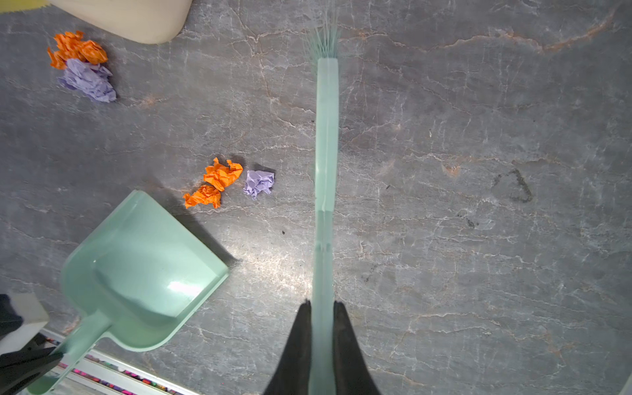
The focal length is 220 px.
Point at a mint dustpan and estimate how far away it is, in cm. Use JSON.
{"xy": [141, 273], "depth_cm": 29.2}
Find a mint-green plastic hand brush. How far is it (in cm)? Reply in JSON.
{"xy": [323, 41], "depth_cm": 25.8}
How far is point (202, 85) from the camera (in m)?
0.27
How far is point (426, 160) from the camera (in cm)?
26.6
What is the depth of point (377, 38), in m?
0.25
